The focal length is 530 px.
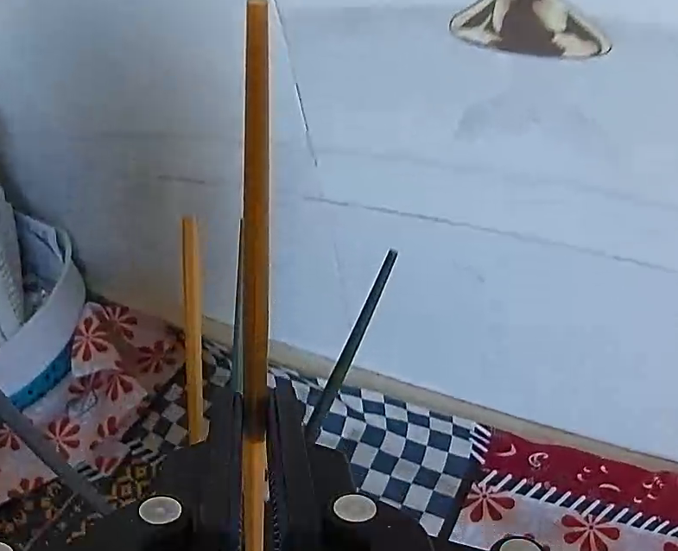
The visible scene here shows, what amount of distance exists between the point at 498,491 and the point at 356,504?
0.847 ft

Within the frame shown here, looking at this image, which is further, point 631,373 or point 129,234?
point 129,234

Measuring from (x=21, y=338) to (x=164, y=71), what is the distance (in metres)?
0.219

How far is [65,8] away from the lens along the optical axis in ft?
0.781

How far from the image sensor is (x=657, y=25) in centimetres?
13.3

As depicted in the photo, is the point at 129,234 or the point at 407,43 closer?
the point at 407,43

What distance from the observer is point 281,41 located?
0.203 meters

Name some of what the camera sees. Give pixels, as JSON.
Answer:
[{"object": "wooden chopstick", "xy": [256, 187]}]

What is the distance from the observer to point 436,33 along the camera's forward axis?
0.173 metres

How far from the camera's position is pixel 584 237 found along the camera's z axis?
199mm

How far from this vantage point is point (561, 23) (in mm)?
149

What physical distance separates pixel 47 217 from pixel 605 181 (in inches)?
16.89

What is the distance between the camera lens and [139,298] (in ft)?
1.381

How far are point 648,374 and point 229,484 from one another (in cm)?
21.9

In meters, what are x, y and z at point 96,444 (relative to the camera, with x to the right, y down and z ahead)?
(-0.171, 0.123, 0.341)

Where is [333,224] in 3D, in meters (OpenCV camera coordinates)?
(-0.002, -0.025, 0.264)

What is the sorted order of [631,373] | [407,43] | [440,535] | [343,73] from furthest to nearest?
[440,535] → [631,373] → [343,73] → [407,43]

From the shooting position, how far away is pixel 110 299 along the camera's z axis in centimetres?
44.4
